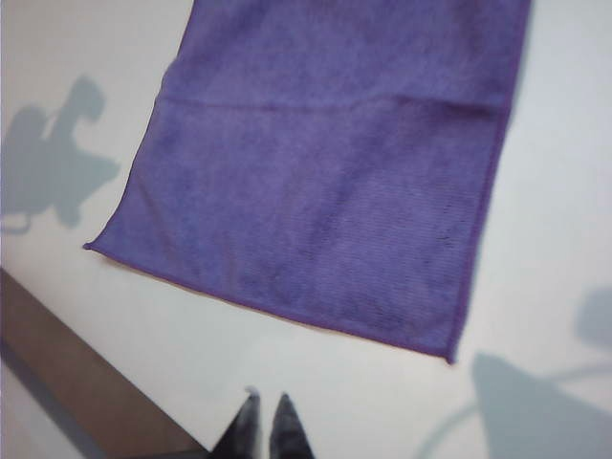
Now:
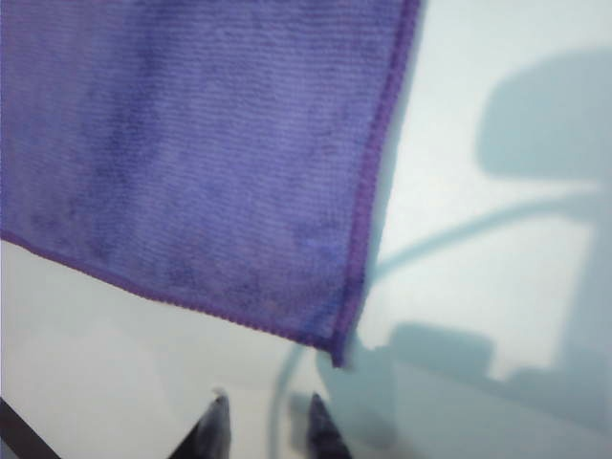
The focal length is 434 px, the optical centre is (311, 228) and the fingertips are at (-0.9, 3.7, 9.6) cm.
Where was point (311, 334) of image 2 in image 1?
[432, 347]
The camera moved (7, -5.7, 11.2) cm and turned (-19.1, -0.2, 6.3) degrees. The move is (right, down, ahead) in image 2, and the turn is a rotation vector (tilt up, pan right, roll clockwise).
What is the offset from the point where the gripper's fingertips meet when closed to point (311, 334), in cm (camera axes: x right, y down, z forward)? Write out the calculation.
Same point in image 1: (432, 347)
Lens distortion: small
Corrected for the turn = (432, 347) rotated by (19.1, 0.2, -6.3) degrees = (434, 186)
Shift in y = 186 - 334 = -148 px
Pixels from centre = 186 - 228 = -42 px
Depth = (focal length · move down - pixels from centre · move ahead) / shift = (434 · (-5.7) - (-42) · 11.2) / (-148) = (-2473.8 - (-470.4)) / (-148) = -2003.4 / (-148) = 13.5 cm
Right of the camera = (x - centre x) · depth / focal length = (311 - 311) · 13.5 / 434 = 0.0 cm
Down from the camera = (y - centre y) · depth / focal length = (334 - 228) · 13.5 / 434 = 3.3 cm
From the fingertips = (right, down, depth) - fingertips = (0.0, 3.3, 13.5) - (-0.9, 3.7, 9.6) = (0.9, -0.4, 3.9) cm
Would the fingertips close on that exact spot? no
